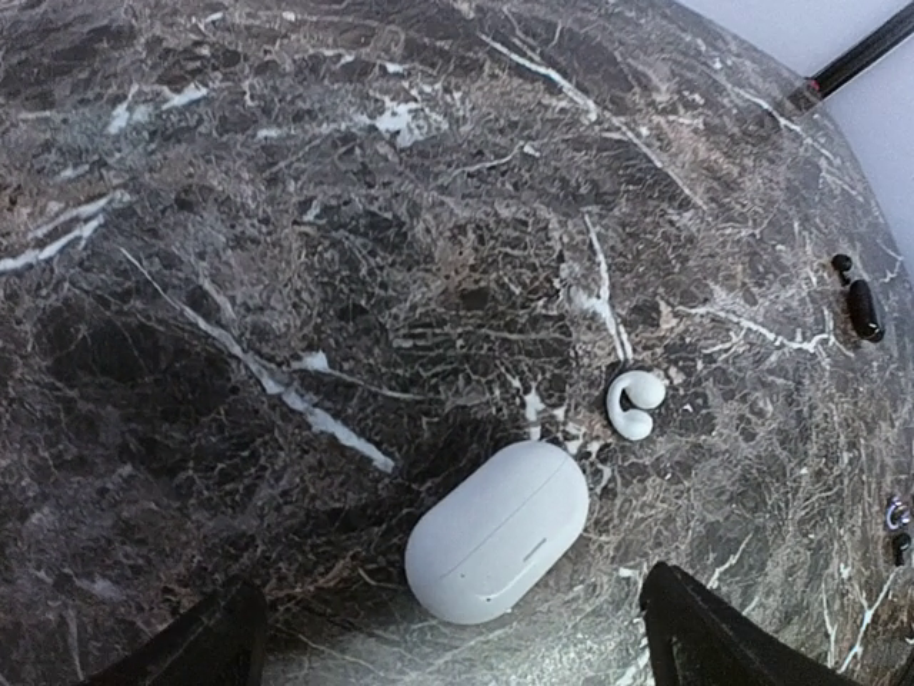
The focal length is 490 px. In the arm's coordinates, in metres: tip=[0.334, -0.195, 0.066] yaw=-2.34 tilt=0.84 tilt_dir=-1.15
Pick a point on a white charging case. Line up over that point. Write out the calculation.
White charging case: at (480, 549)
Where the gripper would land: (388, 576)
Error right in the image ≈ 0.021 m
Error up in the image ≈ 0.009 m
Image right, in the arm's axes = (cos(yaw), sin(yaw)) = (cos(-2.34), sin(-2.34)) = (-0.696, -0.718)
Image up, in the arm's axes = (-sin(yaw), cos(yaw)) = (0.718, -0.696)
Move = error right * image right + error up * image up = 0.021 * (-0.696, -0.718) + 0.009 * (0.718, -0.696) = (-0.008, -0.021) m
Target = tip + move = (0.334, -0.195) + (-0.008, -0.021) = (0.326, -0.216) m
Length of the move = sqrt((-0.008)^2 + (-0.021)^2) = 0.022 m
Lined up before the move (within 0.02 m)? 0.022 >= 0.02, so no
